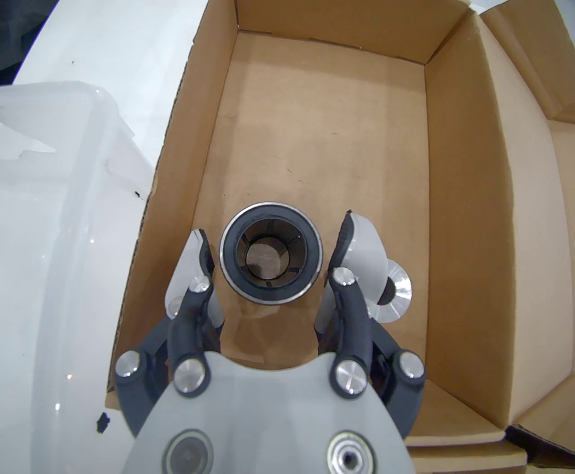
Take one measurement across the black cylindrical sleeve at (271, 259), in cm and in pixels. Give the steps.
Real size ≈ 5.1 cm
Edge pixels: (271, 202), (271, 305)
Size in the image = 305 - 202 = 103 px
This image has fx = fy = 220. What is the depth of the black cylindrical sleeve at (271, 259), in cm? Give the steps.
Depth = focal length · real size / size in the image = 220 · 5.1 / 103 = 10.9 cm
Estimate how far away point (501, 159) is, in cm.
13.3
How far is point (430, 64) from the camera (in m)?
0.21
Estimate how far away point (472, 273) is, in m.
0.14
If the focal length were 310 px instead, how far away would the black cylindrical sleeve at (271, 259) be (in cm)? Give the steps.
Depth = focal length · real size / size in the image = 310 · 5.1 / 103 = 15.3 cm
